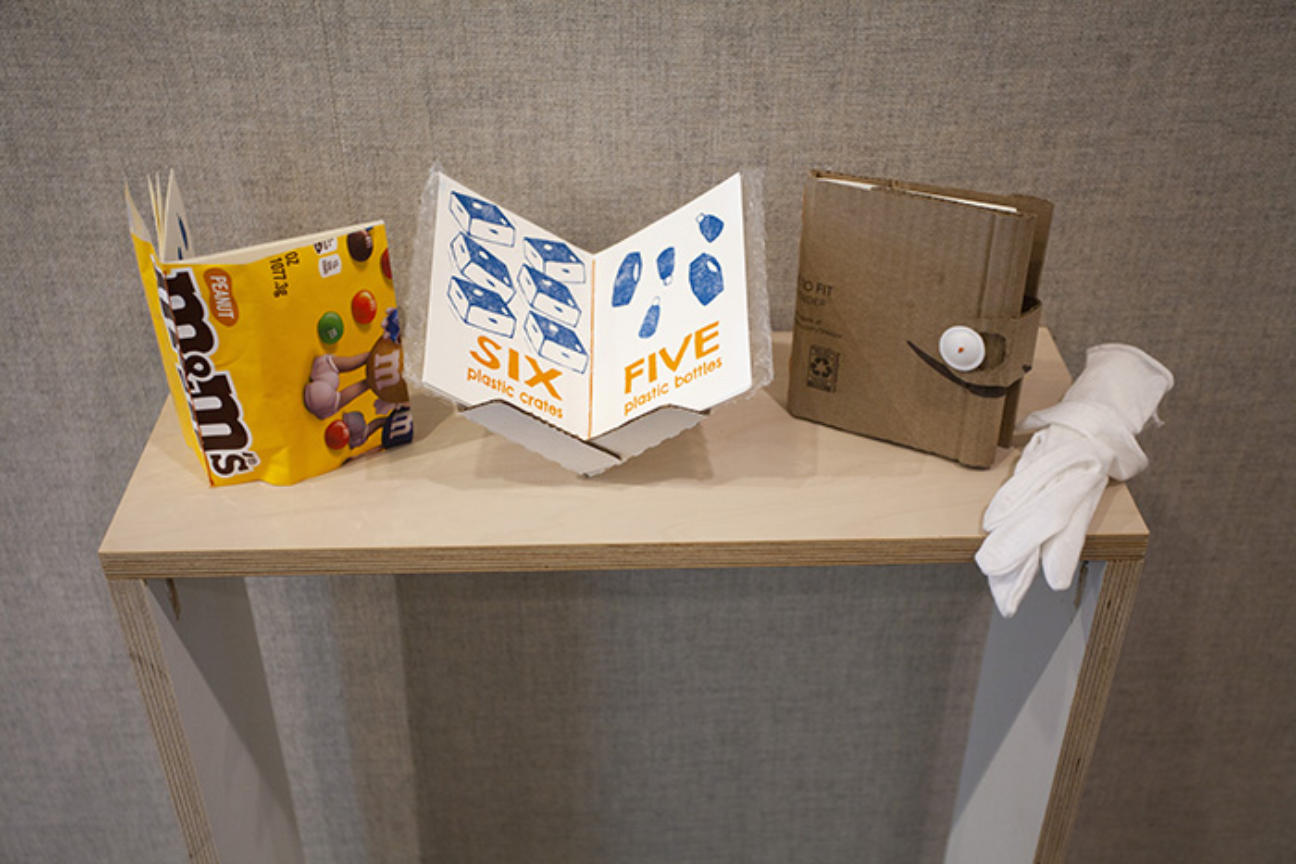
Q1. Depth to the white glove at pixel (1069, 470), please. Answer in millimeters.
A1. Depth: 1099 mm.

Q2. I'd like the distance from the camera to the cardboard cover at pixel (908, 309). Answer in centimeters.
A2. That's 112.5 cm.

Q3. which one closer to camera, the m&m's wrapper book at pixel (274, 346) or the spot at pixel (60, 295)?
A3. The m&m's wrapper book at pixel (274, 346) is in front.

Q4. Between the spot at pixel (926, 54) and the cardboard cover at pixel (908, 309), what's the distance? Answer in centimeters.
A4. About 25.7 cm.

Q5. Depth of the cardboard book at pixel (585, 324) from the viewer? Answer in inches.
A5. The depth is 46.6 in.

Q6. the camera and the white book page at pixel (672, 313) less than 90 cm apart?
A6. nope

